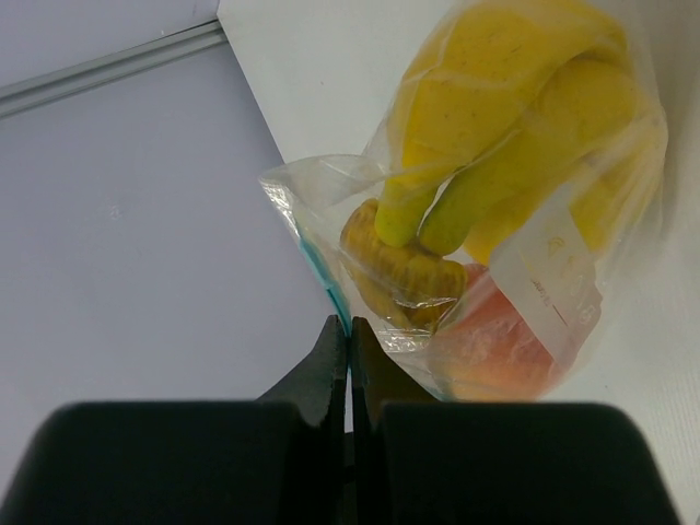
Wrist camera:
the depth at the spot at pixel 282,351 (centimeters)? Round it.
81 centimeters.
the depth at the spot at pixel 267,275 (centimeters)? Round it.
78 centimeters.
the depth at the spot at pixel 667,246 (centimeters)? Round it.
22 centimeters.
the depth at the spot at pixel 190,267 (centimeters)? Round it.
73 centimeters.
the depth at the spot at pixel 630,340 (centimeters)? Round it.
27 centimeters.
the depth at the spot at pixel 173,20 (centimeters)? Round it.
62 centimeters.
